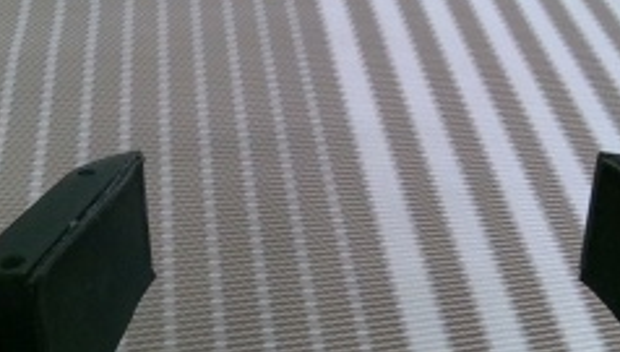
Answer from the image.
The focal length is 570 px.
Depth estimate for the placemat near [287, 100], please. Roughly 19.8cm from the viewpoint.
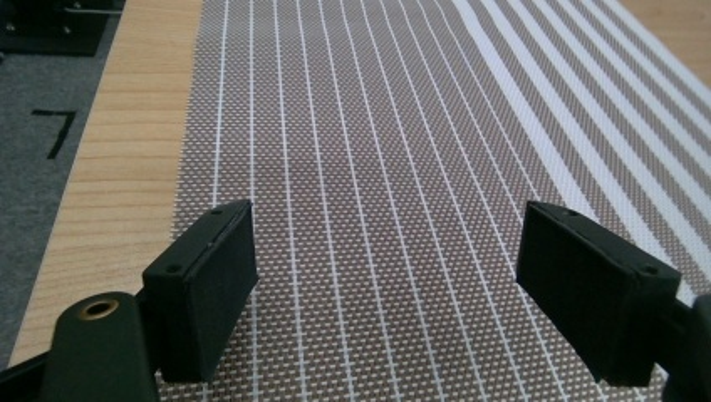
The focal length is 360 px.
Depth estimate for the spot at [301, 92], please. Roughly 16.3cm from the viewpoint.
